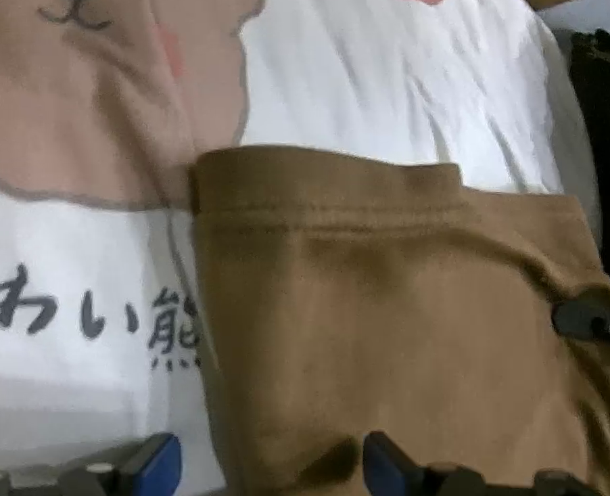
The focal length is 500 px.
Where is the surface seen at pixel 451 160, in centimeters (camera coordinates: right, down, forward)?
(8.3, -5.1, 27.5)

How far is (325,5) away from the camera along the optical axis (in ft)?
0.80

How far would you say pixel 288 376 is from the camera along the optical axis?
152 mm

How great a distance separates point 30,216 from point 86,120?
0.04 metres

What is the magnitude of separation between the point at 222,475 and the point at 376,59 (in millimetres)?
218

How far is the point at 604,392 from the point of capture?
0.892 ft

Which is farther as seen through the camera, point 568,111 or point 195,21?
point 568,111

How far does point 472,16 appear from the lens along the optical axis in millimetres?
343

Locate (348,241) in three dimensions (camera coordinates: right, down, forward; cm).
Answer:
(1.5, -0.2, 17.6)

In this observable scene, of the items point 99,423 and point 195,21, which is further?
point 195,21

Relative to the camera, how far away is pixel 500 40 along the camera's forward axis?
14.09 inches

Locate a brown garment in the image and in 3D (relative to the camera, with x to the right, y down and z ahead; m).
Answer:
(404, 337), at (0.038, 0.033, 0.185)

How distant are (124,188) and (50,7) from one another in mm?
78

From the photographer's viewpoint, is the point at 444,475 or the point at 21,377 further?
the point at 21,377

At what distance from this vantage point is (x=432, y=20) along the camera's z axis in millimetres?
307

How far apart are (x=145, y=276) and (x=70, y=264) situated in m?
0.02

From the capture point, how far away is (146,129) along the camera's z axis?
0.524 feet

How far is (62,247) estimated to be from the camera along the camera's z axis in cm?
13.7
